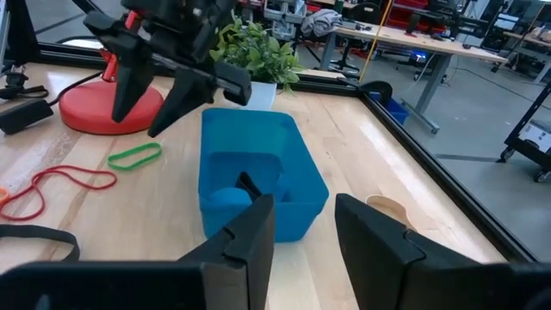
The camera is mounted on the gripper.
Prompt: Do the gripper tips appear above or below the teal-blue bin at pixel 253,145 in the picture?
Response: below

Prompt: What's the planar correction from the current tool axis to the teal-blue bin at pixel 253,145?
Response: left by 1.9 inches / down by 3.0 inches

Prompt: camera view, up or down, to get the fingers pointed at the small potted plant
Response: up

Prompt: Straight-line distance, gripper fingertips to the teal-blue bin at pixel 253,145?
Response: roughly 12.5 inches

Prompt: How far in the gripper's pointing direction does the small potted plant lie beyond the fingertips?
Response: roughly 15.2 inches

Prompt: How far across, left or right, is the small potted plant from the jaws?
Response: left by 2.2 inches

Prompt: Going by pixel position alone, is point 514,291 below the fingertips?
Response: yes

